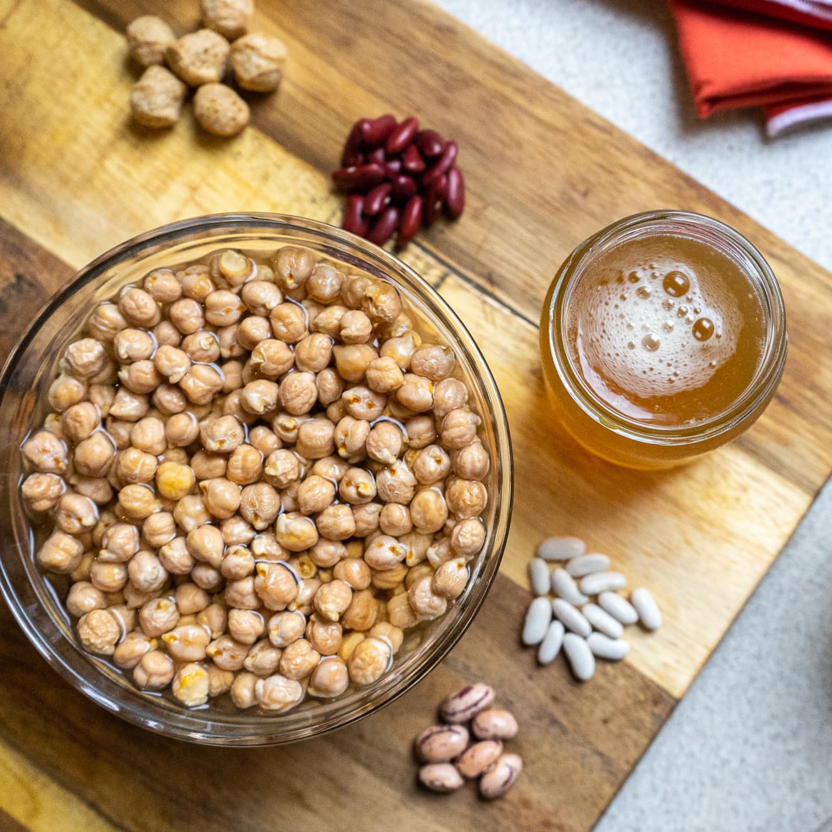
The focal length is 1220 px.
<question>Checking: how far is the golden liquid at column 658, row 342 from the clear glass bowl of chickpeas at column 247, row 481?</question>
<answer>Somewhere around 11.9cm.</answer>
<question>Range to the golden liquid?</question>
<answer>33.8cm, roughly.</answer>
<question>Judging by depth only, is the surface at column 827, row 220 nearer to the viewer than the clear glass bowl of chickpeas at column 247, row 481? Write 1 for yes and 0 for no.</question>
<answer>0</answer>
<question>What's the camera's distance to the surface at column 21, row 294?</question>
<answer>I'd say 36.1cm.</answer>
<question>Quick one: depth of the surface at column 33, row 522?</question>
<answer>That's 34.0cm.</answer>
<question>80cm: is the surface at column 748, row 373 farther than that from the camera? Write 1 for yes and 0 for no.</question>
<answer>0</answer>
